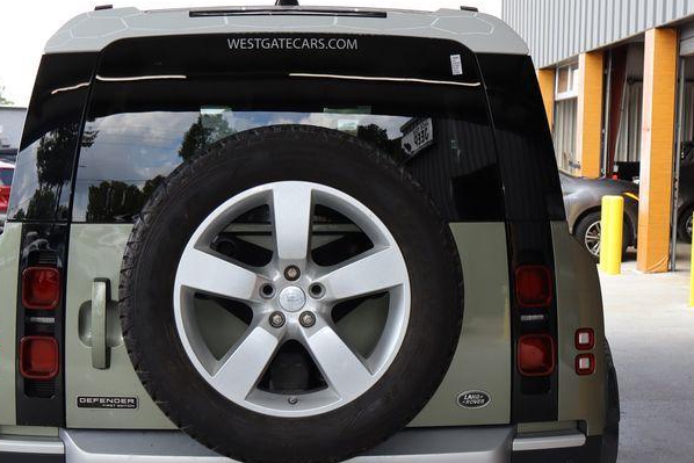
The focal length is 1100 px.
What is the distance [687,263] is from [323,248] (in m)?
14.0

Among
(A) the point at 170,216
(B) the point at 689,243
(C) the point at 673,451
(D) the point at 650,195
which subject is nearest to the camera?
(A) the point at 170,216

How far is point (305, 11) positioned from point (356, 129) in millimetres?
411

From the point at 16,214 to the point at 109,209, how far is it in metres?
0.26

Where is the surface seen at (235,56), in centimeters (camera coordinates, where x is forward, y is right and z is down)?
(305, -31, -48)

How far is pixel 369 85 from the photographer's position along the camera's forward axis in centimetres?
308

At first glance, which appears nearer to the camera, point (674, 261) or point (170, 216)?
point (170, 216)

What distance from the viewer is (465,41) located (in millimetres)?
3125

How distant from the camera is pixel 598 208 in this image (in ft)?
54.3

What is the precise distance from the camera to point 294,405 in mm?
2760

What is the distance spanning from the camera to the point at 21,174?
3015mm

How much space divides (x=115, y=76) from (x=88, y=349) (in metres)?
0.76

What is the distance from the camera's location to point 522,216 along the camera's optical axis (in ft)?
10.0

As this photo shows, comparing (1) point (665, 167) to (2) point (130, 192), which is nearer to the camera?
(2) point (130, 192)

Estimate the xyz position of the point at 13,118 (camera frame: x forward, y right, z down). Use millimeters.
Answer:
(47853, -14626, -4937)

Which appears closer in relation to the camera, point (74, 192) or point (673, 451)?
point (74, 192)

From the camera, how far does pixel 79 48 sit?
3047mm

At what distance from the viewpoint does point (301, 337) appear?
274cm

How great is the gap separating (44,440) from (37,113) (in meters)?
0.91

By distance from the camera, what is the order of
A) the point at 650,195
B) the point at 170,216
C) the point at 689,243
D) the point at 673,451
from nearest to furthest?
the point at 170,216, the point at 673,451, the point at 650,195, the point at 689,243

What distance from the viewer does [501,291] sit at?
9.96 ft

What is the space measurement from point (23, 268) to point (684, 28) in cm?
1373

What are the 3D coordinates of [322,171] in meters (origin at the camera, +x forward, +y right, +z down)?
(2.75, -0.06, -0.15)
